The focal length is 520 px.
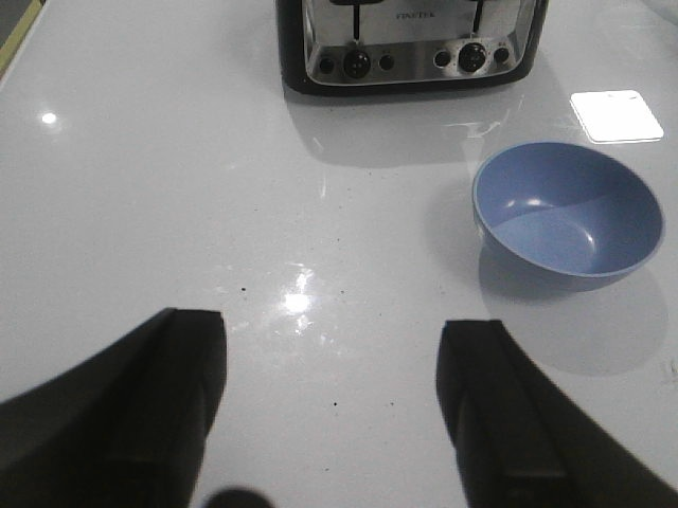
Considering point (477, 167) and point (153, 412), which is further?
point (477, 167)

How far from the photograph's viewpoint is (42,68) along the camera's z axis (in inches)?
23.90

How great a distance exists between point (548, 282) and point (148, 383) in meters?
0.324

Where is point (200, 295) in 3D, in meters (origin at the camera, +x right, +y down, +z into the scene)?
(-0.108, 0.051, 0.405)

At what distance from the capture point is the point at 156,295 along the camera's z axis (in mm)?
406

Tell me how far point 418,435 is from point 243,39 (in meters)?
0.504

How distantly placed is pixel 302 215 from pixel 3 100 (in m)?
0.376

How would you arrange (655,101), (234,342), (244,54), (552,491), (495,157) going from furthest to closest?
(244,54)
(655,101)
(495,157)
(234,342)
(552,491)

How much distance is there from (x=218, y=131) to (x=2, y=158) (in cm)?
20.9

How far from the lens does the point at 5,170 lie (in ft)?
1.641

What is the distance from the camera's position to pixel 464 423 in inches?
3.55

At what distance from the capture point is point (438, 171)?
1.598 ft

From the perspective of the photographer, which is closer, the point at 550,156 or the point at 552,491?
the point at 552,491

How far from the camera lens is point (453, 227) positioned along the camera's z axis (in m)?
0.445

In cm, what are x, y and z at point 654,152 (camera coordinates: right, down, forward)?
(29.8, -7.4, 49.8)

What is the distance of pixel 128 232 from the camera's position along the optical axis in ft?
1.470

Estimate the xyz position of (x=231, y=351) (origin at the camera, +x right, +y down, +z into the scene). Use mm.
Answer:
(-78, 88, 375)

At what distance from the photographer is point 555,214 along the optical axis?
44.3 centimetres

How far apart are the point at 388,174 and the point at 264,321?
0.186 metres

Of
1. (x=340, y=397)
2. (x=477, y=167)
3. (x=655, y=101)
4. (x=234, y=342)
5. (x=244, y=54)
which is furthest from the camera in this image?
(x=244, y=54)

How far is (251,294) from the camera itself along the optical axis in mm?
405

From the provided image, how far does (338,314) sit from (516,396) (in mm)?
309

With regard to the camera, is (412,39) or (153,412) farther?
(412,39)
